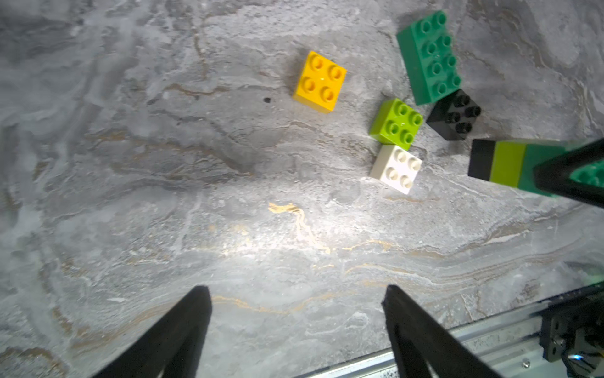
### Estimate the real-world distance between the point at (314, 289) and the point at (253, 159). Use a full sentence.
The point at (253, 159) lies at a distance from the point at (314, 289) of about 0.131 meters.

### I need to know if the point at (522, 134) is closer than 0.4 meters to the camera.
yep

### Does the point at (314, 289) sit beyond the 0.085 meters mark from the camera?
yep

